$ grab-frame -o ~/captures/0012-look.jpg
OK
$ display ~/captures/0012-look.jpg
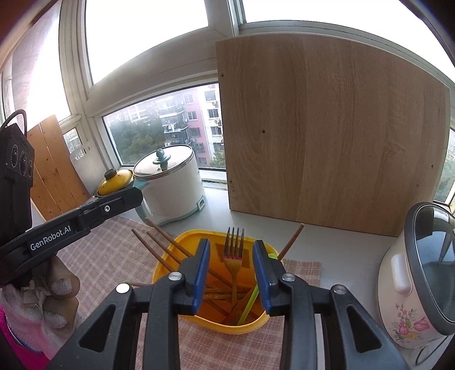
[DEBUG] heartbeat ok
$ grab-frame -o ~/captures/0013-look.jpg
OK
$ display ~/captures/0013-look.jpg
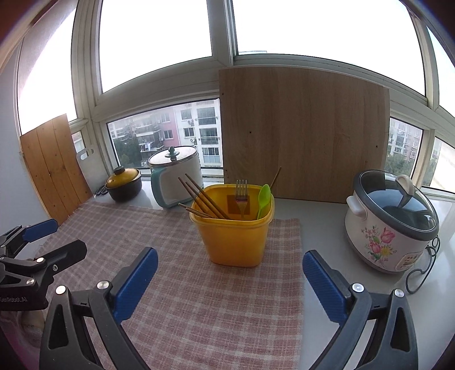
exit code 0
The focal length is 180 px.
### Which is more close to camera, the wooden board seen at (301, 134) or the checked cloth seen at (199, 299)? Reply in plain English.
It's the checked cloth.

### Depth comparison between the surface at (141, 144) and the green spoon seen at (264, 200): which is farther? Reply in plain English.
The surface at (141, 144), by depth.

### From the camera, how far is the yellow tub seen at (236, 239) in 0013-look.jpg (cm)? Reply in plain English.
29.3 cm from the camera.

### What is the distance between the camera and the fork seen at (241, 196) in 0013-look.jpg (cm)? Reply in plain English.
Somewhere near 34.5 cm.

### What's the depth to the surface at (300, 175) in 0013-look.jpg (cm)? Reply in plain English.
50.6 cm or so.

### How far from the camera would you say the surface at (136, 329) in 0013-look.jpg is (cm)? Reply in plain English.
Estimated at 23.1 cm.

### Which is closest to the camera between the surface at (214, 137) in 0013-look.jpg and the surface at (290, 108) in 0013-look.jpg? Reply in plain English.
Looks like the surface at (290, 108) in 0013-look.jpg.

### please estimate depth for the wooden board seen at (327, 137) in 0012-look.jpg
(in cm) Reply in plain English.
I'd say 27.7 cm.

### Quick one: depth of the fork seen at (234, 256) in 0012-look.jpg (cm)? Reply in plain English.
About 20.9 cm from the camera.

